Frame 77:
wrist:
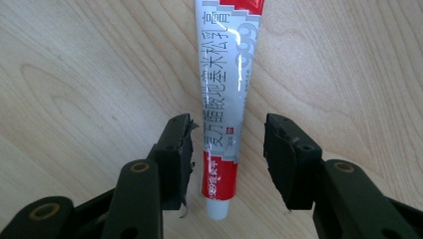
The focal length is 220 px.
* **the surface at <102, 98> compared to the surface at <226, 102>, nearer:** The surface at <226, 102>
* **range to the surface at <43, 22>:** 107 mm
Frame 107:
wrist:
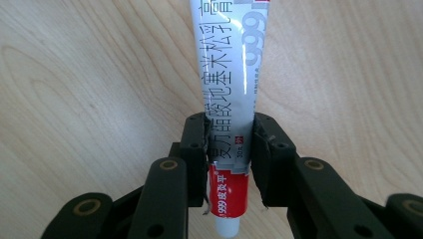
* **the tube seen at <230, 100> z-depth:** 87 mm
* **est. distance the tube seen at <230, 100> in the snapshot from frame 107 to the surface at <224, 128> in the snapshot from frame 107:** 13 mm
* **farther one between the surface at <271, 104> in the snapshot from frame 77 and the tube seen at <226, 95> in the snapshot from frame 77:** The surface at <271, 104> in the snapshot from frame 77
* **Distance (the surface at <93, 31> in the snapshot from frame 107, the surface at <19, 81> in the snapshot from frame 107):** 53 mm
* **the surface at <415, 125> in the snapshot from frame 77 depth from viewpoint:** 126 mm
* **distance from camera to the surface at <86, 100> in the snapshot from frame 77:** 122 mm
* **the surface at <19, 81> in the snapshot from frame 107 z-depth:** 123 mm
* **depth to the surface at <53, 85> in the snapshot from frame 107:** 124 mm
